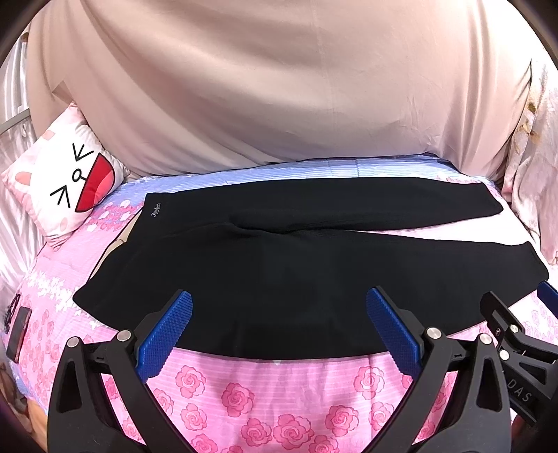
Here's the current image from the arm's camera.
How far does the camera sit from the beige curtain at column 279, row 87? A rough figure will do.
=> 33 cm
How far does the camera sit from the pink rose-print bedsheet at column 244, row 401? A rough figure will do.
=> 16 cm
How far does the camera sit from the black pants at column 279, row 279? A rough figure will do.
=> 28 cm
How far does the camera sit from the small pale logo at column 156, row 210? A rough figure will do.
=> 43 cm
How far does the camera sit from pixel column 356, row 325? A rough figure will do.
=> 22 cm
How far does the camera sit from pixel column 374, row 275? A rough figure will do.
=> 27 cm
